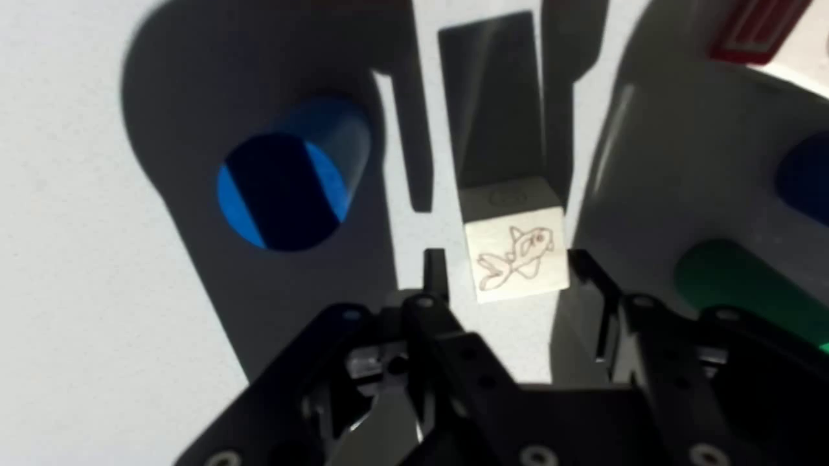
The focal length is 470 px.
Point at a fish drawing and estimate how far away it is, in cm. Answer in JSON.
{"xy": [519, 261], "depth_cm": 14.8}
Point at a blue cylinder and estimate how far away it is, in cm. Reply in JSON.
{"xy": [292, 170], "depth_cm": 10.4}
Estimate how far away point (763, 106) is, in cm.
15.8
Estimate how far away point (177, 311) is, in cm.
19.3
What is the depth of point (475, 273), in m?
0.150
